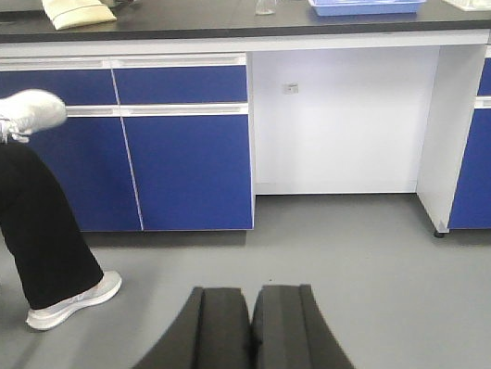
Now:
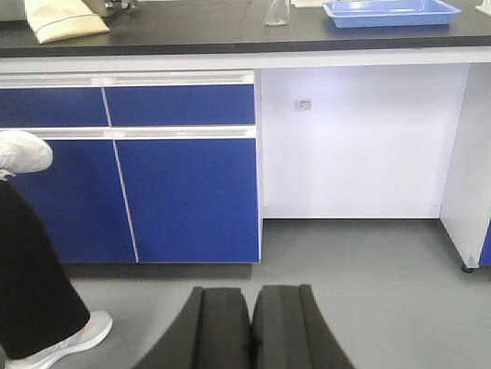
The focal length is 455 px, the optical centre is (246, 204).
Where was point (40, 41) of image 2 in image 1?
[56, 28]
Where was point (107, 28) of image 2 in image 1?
[114, 17]
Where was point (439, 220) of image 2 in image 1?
[416, 194]
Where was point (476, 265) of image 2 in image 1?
[446, 230]
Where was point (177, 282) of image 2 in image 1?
[178, 248]
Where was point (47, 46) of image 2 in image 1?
[63, 32]
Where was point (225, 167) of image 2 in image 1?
[221, 141]
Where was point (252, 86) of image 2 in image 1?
[244, 67]
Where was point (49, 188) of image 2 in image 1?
[63, 162]
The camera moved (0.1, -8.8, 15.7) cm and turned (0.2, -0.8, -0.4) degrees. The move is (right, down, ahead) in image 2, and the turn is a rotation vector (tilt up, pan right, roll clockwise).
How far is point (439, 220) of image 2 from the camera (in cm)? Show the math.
Same point in image 1: (416, 194)
Lens distortion: small
Without the rotation = (416, 194) rotated by (-0.2, 0.8, 0.4) degrees = (423, 197)
Shift in y = 197 − 220 = -23 px
Pixels from centre = 197 − 204 = -7 px
Depth = (focal length × move down − pixels from centre × move ahead) ÷ shift = (455 × (-8.8) − (-7) × 15.7) ÷ (-23) = (-4004 − (-109.9)) ÷ (-23) = -3894.1 ÷ (-23) = 169.3 cm
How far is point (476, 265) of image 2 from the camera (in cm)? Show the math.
Same point in image 1: (446, 230)
Lens distortion: small
Without the rotation = (446, 230) rotated by (-0.2, 0.8, 0.4) degrees = (453, 233)
Shift in y = 233 − 265 = -32 px
Pixels from centre = 233 − 204 = 29 px
Depth = (focal length × move down − pixels from centre × move ahead) ÷ shift = (455 × (-8.8) − 29 × 15.7) ÷ (-32) = (-4004 − 455.3) ÷ (-32) = -4459.3 ÷ (-32) = 139.4 cm
